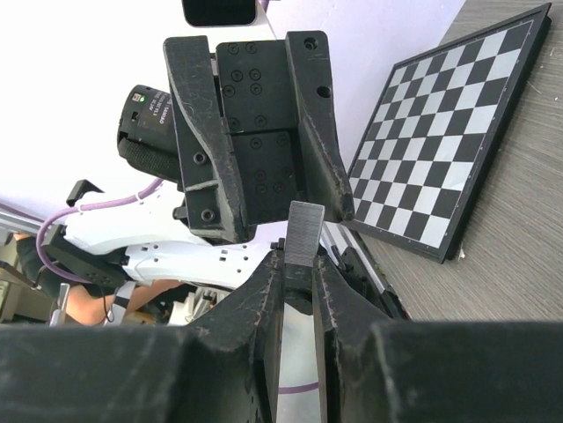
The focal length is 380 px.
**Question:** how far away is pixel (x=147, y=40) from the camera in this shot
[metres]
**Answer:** ~0.625 meters.

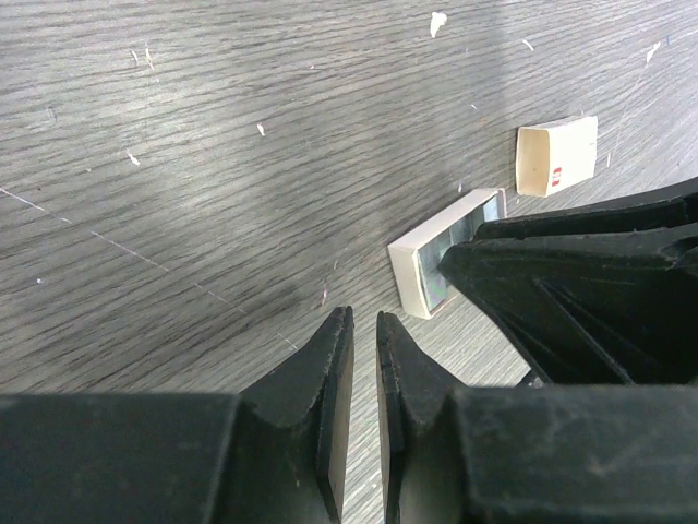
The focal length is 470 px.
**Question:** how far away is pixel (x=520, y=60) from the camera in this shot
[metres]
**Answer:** ~0.208 meters.

